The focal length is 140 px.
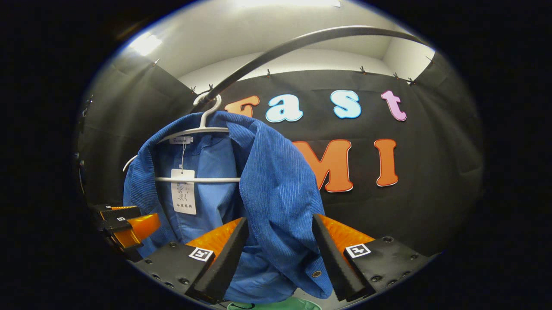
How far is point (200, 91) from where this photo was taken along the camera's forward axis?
106.8cm

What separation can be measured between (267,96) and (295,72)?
1.215ft

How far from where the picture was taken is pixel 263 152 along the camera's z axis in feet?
0.506

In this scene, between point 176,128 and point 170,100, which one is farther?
point 170,100

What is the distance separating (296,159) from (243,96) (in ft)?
3.170

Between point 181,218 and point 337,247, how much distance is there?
0.237 meters

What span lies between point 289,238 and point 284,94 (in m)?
0.936

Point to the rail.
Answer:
(302, 38)

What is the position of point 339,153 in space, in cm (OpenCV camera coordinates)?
(33.5, -3.1, 69.6)

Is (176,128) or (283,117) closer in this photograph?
(176,128)

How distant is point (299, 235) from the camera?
0.428ft

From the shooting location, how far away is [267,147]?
0.520ft

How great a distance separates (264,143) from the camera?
0.157 meters

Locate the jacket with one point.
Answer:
(276, 181)

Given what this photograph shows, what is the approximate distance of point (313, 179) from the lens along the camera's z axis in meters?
0.170

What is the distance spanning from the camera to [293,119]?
0.791 metres

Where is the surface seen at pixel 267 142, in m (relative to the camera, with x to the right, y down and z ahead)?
(-0.012, -0.021, 0.160)

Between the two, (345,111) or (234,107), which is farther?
(234,107)

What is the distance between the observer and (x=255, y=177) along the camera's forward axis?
14.5 cm
